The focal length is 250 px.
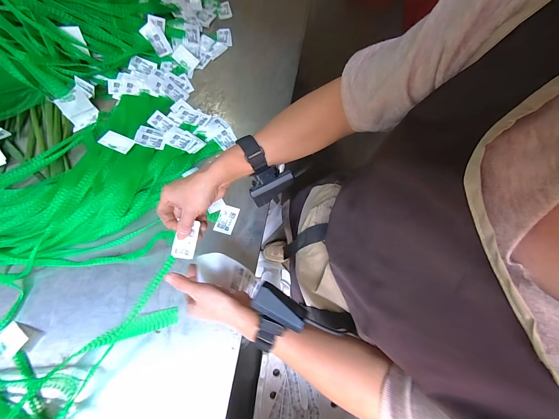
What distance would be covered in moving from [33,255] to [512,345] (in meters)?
0.679

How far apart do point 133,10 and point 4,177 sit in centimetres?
47.4

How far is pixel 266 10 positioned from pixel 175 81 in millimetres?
412

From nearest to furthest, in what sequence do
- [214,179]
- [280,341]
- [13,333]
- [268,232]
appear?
[280,341] → [214,179] → [13,333] → [268,232]

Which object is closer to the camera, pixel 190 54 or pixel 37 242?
pixel 37 242

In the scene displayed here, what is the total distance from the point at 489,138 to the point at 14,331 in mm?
704

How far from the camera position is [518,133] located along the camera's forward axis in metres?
0.153

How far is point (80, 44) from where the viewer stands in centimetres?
57.0

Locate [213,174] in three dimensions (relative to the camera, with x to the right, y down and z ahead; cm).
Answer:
(-9.2, -4.8, 35.2)

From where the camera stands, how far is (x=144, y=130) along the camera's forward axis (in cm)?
56.3

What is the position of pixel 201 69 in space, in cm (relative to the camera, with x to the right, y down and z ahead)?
(-20.3, -36.7, 66.7)

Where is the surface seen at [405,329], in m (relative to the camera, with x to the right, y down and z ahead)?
(0.109, 0.104, 0.219)

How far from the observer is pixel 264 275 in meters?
1.242

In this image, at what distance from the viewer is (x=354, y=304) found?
30.0 centimetres

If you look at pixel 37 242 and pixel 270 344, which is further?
pixel 37 242

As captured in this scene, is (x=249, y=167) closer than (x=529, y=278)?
No

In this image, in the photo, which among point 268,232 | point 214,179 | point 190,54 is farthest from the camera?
point 268,232

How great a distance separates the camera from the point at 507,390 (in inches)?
6.27

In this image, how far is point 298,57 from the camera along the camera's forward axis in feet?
2.495

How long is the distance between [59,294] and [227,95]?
55.7 cm

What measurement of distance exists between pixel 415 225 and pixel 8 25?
795 mm

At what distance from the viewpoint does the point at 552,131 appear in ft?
0.463

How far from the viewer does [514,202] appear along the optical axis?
152mm
